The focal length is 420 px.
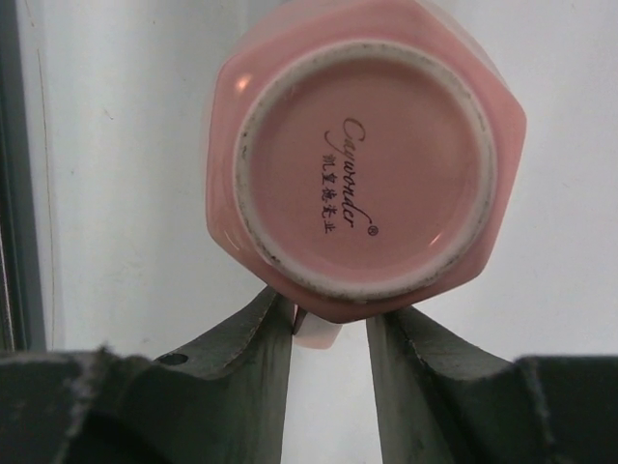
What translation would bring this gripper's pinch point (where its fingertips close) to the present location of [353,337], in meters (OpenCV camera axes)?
(0.015, 0.036, 0.060)

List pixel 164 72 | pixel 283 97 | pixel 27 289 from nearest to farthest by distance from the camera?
1. pixel 283 97
2. pixel 164 72
3. pixel 27 289

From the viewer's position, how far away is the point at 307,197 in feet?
0.279

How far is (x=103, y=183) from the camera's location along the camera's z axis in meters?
0.191

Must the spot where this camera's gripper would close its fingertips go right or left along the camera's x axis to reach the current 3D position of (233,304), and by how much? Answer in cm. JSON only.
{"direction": "left", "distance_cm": 4.4}

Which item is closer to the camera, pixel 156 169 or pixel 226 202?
pixel 226 202

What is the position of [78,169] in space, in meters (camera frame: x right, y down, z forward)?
(-0.102, -0.028, 0.190)

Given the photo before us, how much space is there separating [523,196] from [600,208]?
3.7 cm

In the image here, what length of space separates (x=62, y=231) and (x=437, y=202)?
0.182 m

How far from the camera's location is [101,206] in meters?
0.194

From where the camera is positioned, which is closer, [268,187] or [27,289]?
[268,187]

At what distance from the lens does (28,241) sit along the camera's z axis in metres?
0.198

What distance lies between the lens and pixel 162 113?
0.181m

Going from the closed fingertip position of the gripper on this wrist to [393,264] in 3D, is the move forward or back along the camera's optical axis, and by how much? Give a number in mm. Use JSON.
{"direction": "back", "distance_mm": 62}

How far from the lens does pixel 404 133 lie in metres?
0.080

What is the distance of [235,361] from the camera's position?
74 millimetres

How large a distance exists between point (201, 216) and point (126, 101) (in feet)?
0.188

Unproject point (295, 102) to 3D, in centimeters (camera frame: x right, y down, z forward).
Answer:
(-0.2, -2.5, 8.0)

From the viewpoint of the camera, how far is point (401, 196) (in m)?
0.084

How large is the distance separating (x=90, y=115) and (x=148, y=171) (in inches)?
1.29

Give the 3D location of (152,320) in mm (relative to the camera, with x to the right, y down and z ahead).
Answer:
(-78, 44, 211)

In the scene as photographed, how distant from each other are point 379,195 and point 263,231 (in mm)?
25

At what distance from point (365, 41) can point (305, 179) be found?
2.8 centimetres

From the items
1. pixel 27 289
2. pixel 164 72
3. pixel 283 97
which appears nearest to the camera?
pixel 283 97

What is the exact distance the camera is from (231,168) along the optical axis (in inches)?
3.32

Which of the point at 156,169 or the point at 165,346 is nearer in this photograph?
the point at 156,169

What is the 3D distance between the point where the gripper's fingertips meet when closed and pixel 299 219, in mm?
67
